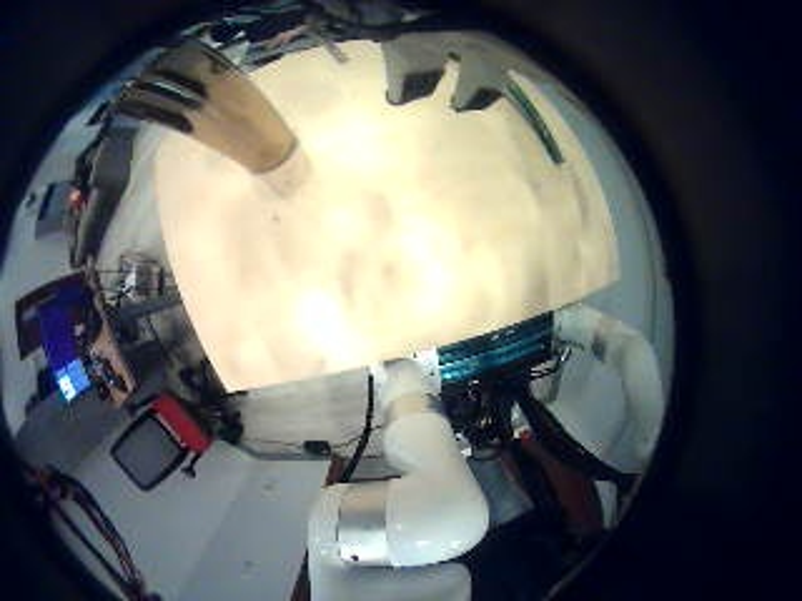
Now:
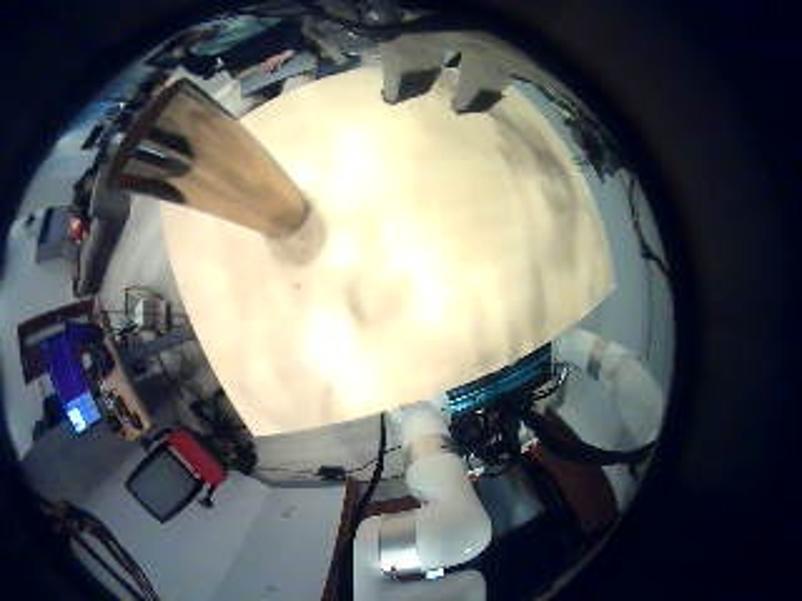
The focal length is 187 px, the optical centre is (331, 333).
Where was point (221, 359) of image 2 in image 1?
[201, 299]
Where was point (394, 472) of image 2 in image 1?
[379, 451]
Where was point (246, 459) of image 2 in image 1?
[233, 429]
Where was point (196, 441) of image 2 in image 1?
[182, 408]
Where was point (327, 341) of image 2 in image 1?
[308, 281]
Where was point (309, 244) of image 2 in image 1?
[293, 178]
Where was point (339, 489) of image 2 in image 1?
[322, 465]
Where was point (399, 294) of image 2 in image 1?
[388, 233]
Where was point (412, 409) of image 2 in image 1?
[395, 365]
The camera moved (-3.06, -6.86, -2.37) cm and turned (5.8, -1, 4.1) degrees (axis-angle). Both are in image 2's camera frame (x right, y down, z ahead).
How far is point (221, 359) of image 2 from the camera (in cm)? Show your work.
In image 1: (201, 299)
Lens distortion: too large to triangulate
Depth by eye ≈ 39.6 cm
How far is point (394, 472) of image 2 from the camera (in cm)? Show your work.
In image 1: (379, 451)
Lens distortion: too large to triangulate
Depth by eye ≈ 132.3 cm
